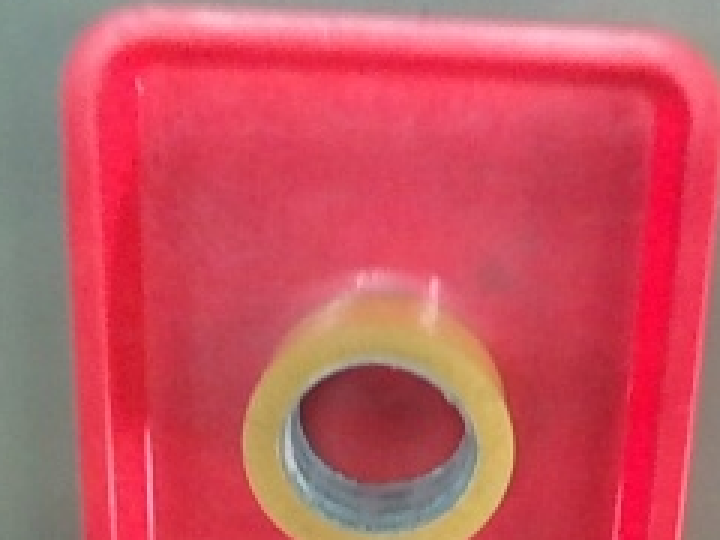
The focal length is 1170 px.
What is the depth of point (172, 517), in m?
0.540
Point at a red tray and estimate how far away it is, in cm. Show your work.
Location: (289, 181)
Edge pixels: (80, 370), (694, 394)
Span in the image = sqrt((694 - 80)^2 + (394 - 370)^2) = 614 px
Real span ≈ 26.3 cm
Distance from the camera = focal length * real span / span in the image = 1170 * 26.3 / 614 = 50.1 cm
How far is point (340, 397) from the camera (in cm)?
52.7
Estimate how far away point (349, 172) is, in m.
0.498
